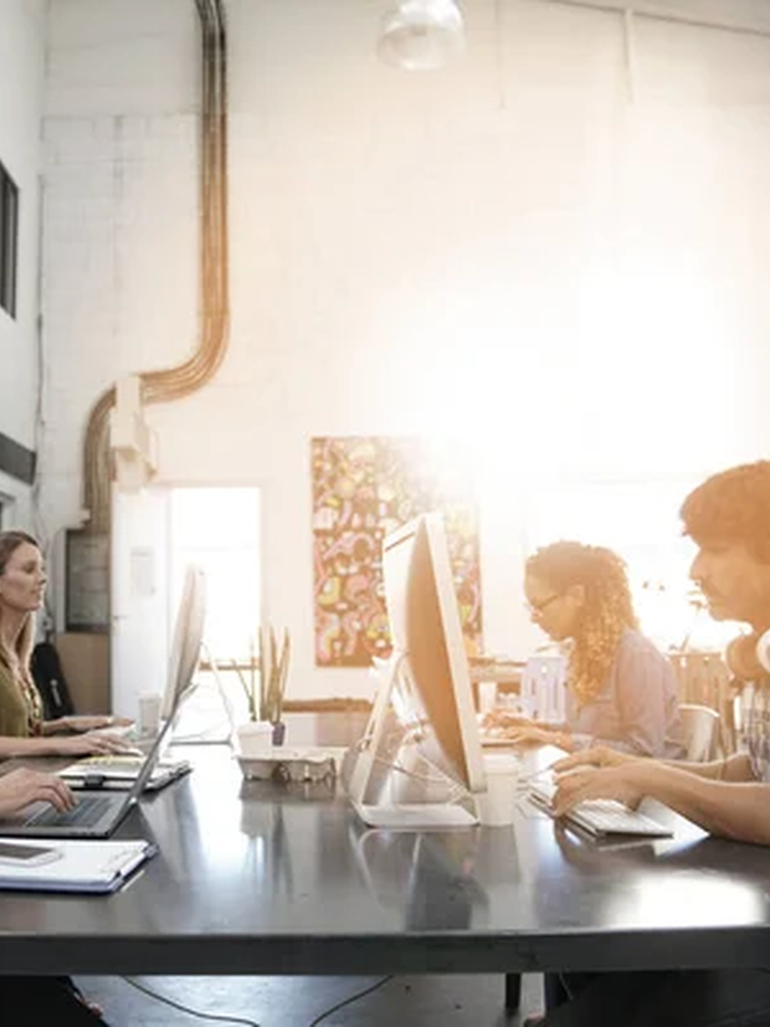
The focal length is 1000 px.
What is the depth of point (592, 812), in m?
1.416
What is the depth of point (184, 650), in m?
1.840
